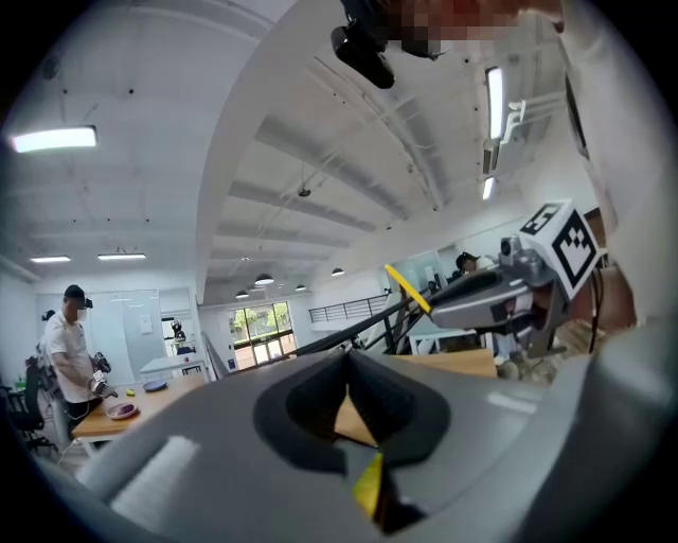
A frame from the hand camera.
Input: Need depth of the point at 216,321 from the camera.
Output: 577.4 centimetres
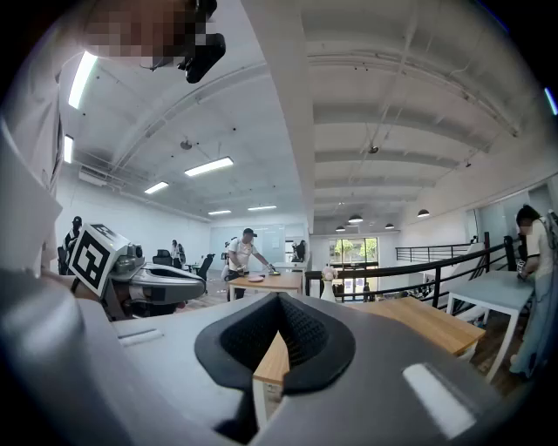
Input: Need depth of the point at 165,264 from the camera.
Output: 229.8 centimetres
